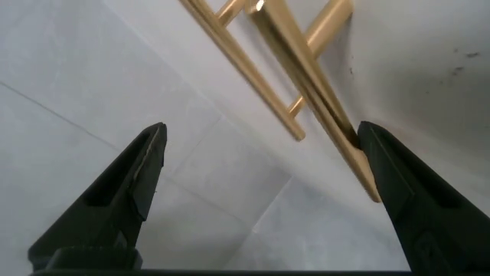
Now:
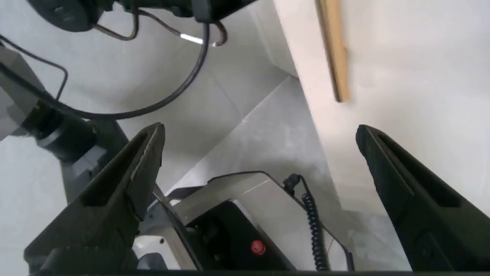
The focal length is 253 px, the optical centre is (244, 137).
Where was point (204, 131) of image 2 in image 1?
[209, 252]
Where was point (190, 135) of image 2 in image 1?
[193, 260]
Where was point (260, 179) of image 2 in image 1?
out of view
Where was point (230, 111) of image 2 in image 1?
[236, 223]
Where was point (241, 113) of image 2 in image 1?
[249, 221]
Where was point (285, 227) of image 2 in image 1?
out of view
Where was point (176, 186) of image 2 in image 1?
out of view
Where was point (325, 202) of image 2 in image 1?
out of view
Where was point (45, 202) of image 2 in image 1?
out of view
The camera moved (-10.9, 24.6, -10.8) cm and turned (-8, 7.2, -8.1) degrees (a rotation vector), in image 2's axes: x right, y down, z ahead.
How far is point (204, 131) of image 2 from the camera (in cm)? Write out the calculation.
In image 1: (209, 252)
Lens distortion: small
Without the rotation = (209, 252) rotated by (8, -7.2, 8.1) degrees = (165, 206)
Disparity in y = 206 − 131 = 75 px
Pixels from centre = 206 − 137 = 69 px
Depth = (focal length × move down − pixels from centre × move ahead) / disparity = (253 × 24.6 − 69 × (-10.8)) / 75 = (6223.8 − (-745.2)) / 75 = 6969 / 75 = 92.9 cm
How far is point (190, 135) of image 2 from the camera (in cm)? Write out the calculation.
In image 1: (193, 260)
Lens distortion: small
Without the rotation = (193, 260) rotated by (8, -7.2, 8.1) degrees = (148, 212)
Disparity in y = 212 − 135 = 77 px
Pixels from centre = 212 − 137 = 75 px
Depth = (focal length × move down − pixels from centre × move ahead) / disparity = (253 × 24.6 − 75 × (-10.8)) / 77 = (6223.8 − (-810)) / 77 = 7033.8 / 77 = 91.3 cm
